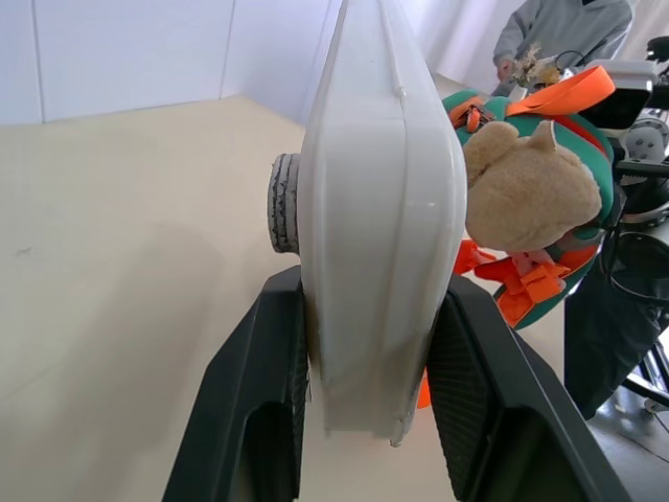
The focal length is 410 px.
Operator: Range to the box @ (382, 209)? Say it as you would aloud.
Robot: Sixty-two millimetres.
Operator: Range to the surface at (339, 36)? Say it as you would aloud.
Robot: Ninety millimetres.
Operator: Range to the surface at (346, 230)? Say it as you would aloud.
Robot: Sixty-three millimetres.
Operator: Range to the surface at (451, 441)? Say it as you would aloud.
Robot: Seventy millimetres.
